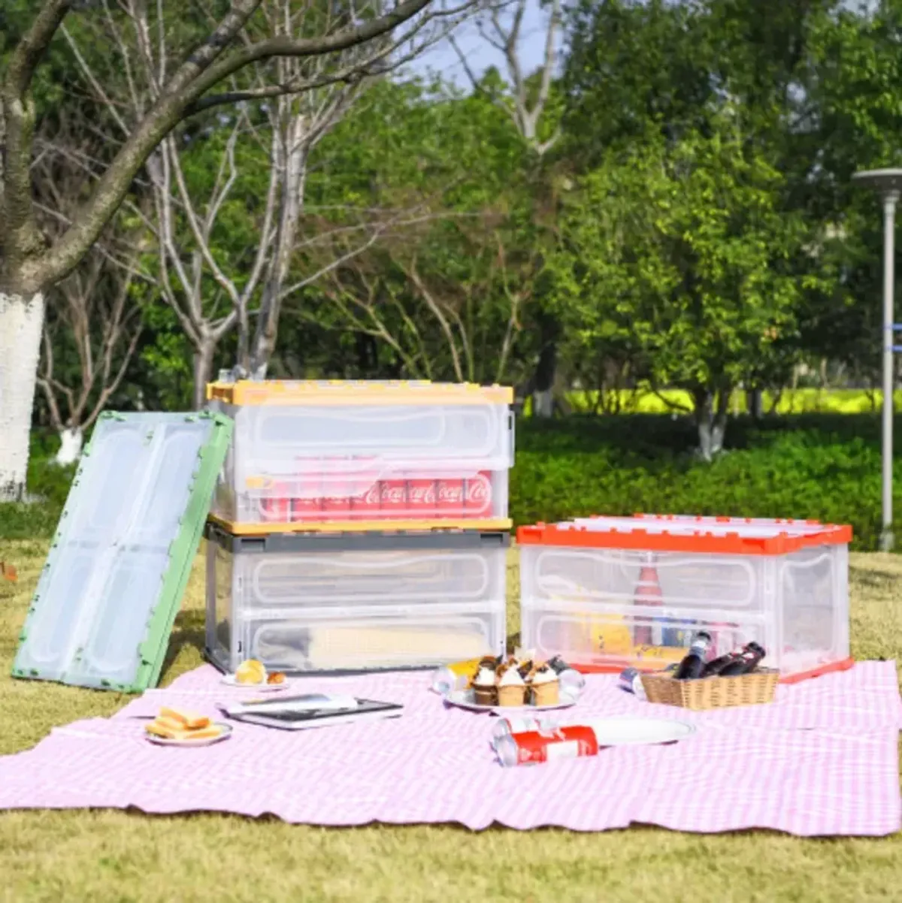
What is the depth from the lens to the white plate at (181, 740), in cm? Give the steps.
Edges: (144, 737), (231, 733)
Actual size across the view ~ 34.9 cm
Size in the image = sqrt((231 - 144)**2 + (737 - 733)**2) = 87 px
Focal length ~ 1760 px
Depth = focal length * actual size / size in the image = 1760 * 34.9 / 87 = 706.0 cm
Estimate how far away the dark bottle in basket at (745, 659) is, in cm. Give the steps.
Edges: (756, 642), (725, 676)
Actual size across the view ~ 21.5 cm
Size in the image = sqrt((756 - 725)**2 + (676 - 642)**2) = 46 px
Depth = focal length * actual size / size in the image = 1760 * 21.5 / 46 = 822.6 cm
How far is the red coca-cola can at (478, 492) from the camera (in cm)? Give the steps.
Edges: (480, 472), (478, 517)
Actual size across the view ~ 23.9 cm
Size in the image = sqrt((480 - 478)**2 + (517 - 472)**2) = 45 px
Depth = focal length * actual size / size in the image = 1760 * 23.9 / 45 = 934.8 cm
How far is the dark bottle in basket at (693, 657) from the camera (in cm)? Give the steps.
Edges: (706, 631), (680, 679)
Actual size across the view ~ 25.5 cm
Size in the image = sqrt((706 - 680)**2 + (679 - 631)**2) = 55 px
Depth = focal length * actual size / size in the image = 1760 * 25.5 / 55 = 816.0 cm
